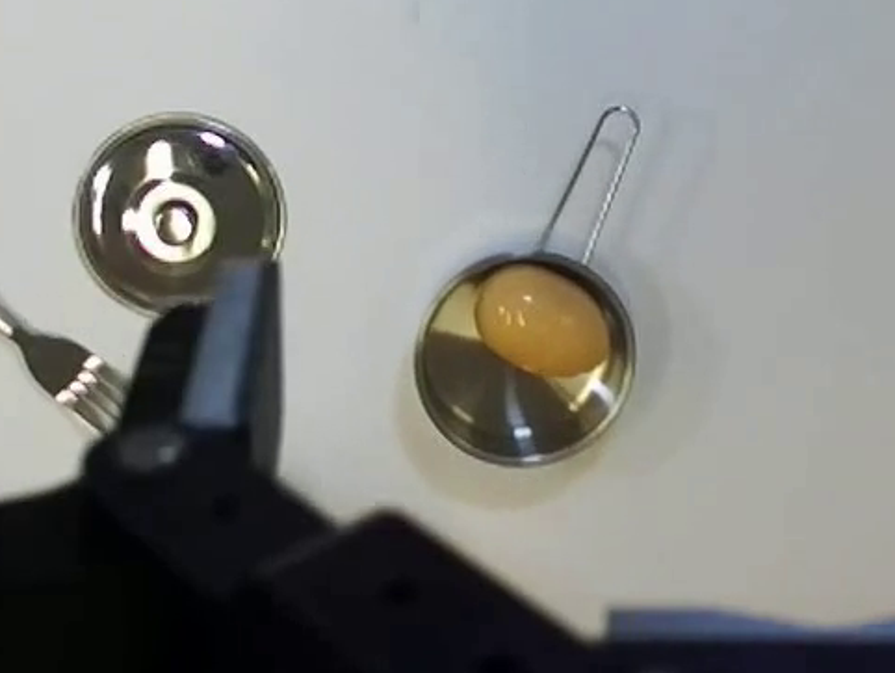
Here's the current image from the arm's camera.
the brown egg distance from lens ... 58.7 centimetres
the brown egg width (real) ... 6.2 centimetres
depth reading for the steel lid at pixel (179,188) ... 59.9 centimetres
